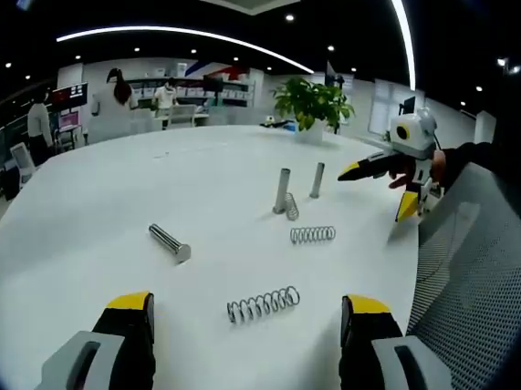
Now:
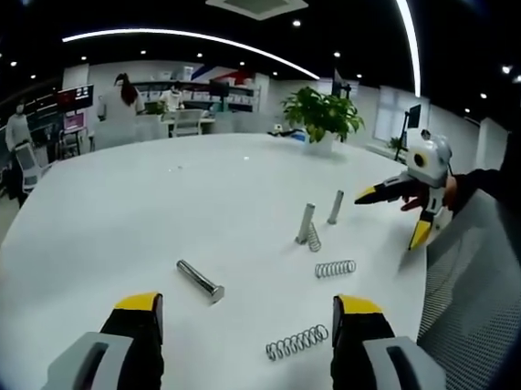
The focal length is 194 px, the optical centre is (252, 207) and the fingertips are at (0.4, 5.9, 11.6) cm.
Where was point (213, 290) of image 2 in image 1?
[178, 247]
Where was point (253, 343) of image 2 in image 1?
[215, 303]
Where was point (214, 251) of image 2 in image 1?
[189, 219]
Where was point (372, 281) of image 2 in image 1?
[357, 252]
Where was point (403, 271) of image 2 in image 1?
[393, 244]
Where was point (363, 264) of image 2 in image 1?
[347, 235]
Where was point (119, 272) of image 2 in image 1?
[99, 240]
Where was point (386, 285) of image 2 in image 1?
[373, 258]
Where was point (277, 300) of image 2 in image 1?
[246, 261]
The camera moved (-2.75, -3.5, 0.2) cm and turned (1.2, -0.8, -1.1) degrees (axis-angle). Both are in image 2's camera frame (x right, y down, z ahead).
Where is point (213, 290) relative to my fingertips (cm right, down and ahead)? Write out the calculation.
In image 1: (178, 247)
Lens distortion: too large to triangulate
Depth: about 16.1 cm
Right of the camera: about -3.5 cm
Down from the camera: about 7.4 cm
From the fingertips = (right, down, depth) - fingertips = (-3.5, 7.4, 16.1) - (0.4, 5.9, 11.6) = (-3.9, 1.5, 4.5) cm
Is that point where the fingertips would close? no
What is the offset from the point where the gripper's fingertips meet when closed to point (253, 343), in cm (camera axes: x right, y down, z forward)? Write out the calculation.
In image 1: (215, 303)
Lens distortion: too large to triangulate
Depth: about 12.8 cm
Right of the camera: about 0.1 cm
Down from the camera: about 11.0 cm
From the fingertips = (right, down, depth) - fingertips = (0.1, 11.0, 12.8) - (0.4, 5.9, 11.6) = (-0.3, 5.1, 1.2) cm
Is that point where the fingertips would close? no
